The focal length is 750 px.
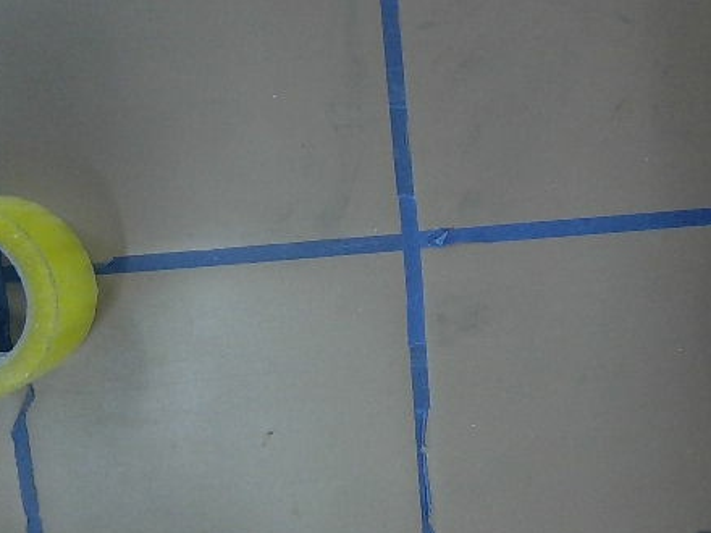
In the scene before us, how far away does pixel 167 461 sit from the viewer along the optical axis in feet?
1.524

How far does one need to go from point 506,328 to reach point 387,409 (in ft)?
0.285

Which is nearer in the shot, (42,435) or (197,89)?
(197,89)

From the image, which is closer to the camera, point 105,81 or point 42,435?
point 105,81

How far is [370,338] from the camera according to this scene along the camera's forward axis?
1.459ft

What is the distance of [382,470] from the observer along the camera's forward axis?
1.494ft

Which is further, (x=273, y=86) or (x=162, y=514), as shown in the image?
(x=162, y=514)

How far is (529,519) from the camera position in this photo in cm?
45.3

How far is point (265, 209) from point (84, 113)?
4.53 inches

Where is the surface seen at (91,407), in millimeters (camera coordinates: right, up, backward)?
(-159, -86, -463)

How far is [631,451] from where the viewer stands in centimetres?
44.2

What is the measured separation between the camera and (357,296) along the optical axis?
0.442 meters

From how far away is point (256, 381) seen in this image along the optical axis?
0.454 meters

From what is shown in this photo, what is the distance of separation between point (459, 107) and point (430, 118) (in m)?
0.018

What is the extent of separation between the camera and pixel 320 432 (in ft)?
1.492

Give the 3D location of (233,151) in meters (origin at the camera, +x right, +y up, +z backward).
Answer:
(-0.069, 0.066, -0.436)

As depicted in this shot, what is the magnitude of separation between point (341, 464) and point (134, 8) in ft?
0.950

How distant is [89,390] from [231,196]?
0.147 meters

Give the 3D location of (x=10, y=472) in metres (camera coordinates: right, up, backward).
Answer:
(-0.211, -0.126, -0.472)

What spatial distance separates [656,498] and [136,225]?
354 mm

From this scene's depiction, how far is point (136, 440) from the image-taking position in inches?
18.27
